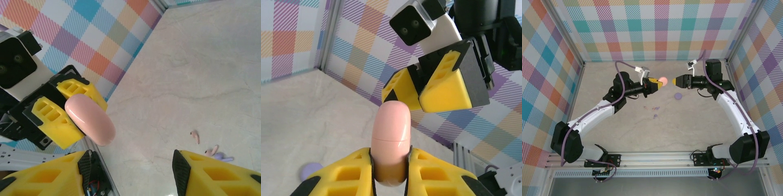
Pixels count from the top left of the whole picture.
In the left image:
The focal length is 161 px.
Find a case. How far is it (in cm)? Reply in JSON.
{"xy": [90, 118], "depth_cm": 11.8}
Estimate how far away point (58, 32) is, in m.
0.659
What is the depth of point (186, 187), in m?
0.072
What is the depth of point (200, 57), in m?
0.490
